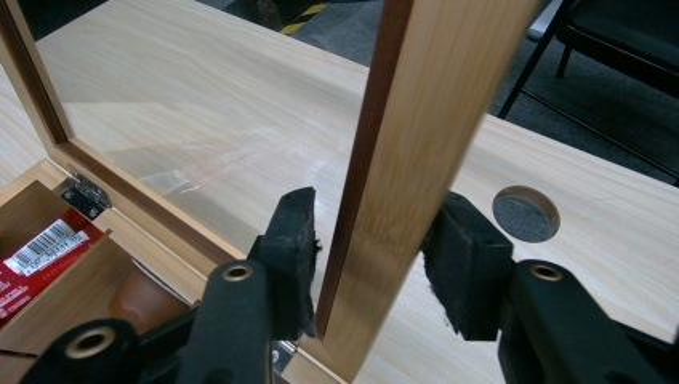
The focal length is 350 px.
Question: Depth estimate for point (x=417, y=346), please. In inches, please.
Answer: 8.7 in.

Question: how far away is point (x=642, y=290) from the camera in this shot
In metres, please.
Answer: 0.235 m.

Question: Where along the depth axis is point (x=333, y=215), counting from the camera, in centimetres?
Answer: 27.3 cm.

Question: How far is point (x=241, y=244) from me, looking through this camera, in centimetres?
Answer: 26.3 cm.

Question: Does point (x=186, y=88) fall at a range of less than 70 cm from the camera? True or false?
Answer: True.

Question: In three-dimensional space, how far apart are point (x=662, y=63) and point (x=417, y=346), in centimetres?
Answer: 81.1 cm.

